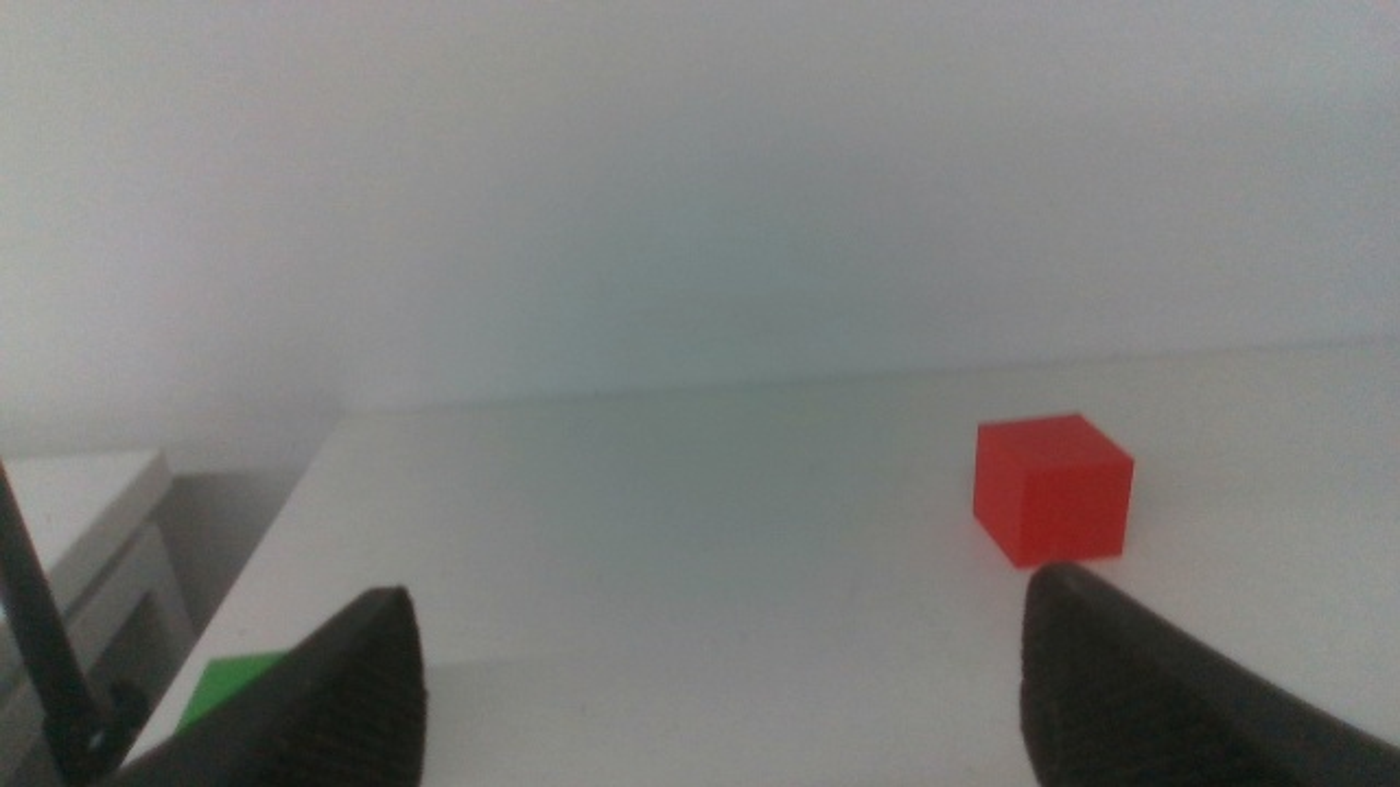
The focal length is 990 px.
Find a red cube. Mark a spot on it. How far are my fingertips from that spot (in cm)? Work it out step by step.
Where the fingertips would meet: at (741, 636), depth ≈ 11.9 cm
Red cube: at (1053, 490), depth ≈ 43.9 cm
Forward = object depth − fingertip depth = 43.9 − 11.9 = 32.0 cm
Right of the fingertips ≈ 14.8 cm
Down from the fingertips ≈ 1.2 cm
Distance = √(forward² + right² + down²) = √(32.0² + 14.8² + 1.2²) = 35.3 cm
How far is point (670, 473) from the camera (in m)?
0.57
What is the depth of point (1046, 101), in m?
0.60
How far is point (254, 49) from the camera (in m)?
0.57
